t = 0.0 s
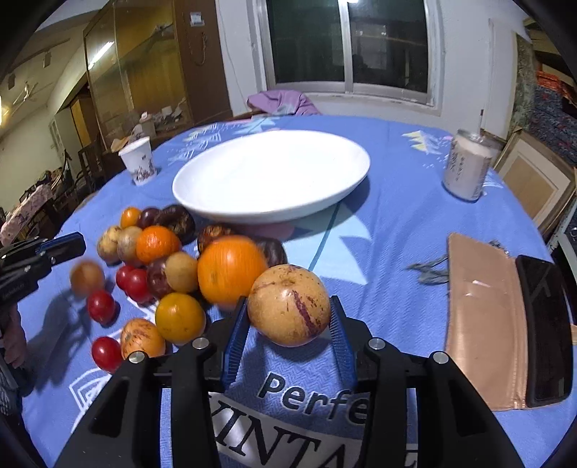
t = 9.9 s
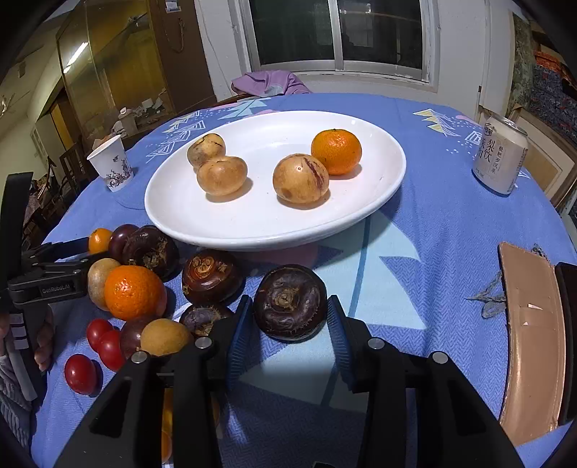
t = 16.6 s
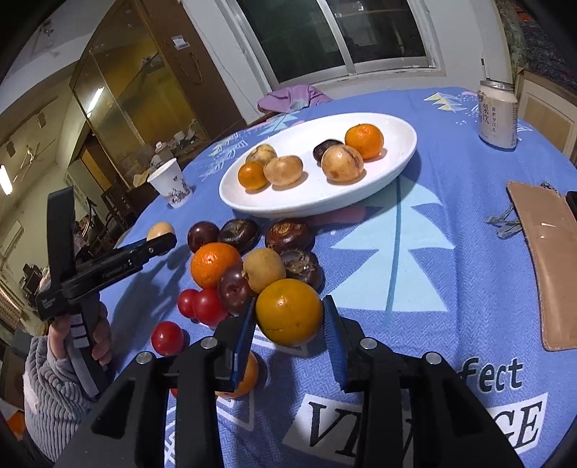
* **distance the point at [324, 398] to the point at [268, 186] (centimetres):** 24.4
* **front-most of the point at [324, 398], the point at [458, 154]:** point at [324, 398]
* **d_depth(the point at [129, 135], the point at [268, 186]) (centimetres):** 98.6
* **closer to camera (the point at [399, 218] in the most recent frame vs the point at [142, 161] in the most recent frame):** point at [399, 218] in the most recent frame
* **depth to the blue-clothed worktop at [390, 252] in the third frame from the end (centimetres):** 18.5
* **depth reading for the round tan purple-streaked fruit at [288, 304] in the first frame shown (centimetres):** 9.8
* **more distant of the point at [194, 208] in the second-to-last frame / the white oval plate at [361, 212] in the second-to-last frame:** point at [194, 208] in the second-to-last frame
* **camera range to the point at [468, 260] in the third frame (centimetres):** 11.9
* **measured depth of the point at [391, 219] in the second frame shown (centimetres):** 16.7
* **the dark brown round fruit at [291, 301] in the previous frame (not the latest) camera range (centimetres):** 11.2
